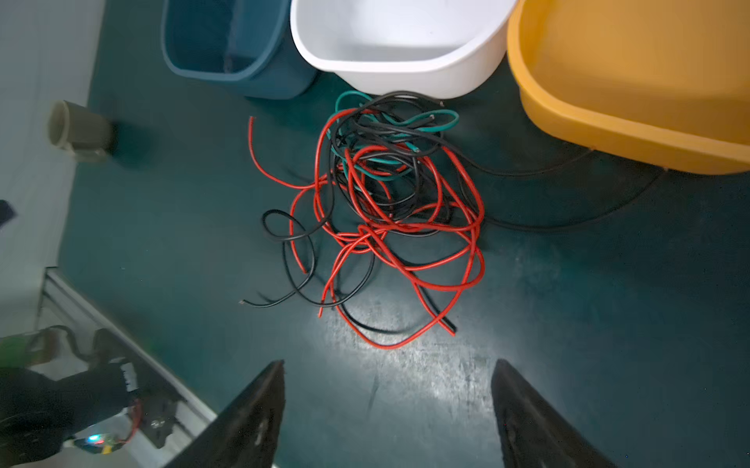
### The yellow plastic tub near <631, 73> is staying where it is; to get the blue tub near <227, 43> there, must it go farther from the camera or closer to it?
closer

### Horizontally in the image, which side of the gripper is the white plastic tub near <423, 46> on?
right

### Which way, left or right, should the white plastic tub near <423, 46> be dragged across the image to reach the yellow plastic tub near <631, 73>?
right

### In image coordinates, is the end effector's position left of the blue tub near <227, 43>? (yes/no)
No.

### Considering only vertical motion in the image, which direction moves the gripper away from the white plastic tub near <423, 46>?
down

### moving the gripper 8.3 cm forward: do the fingertips end up short of the white plastic tub near <423, 46>? (yes/no)
Yes.

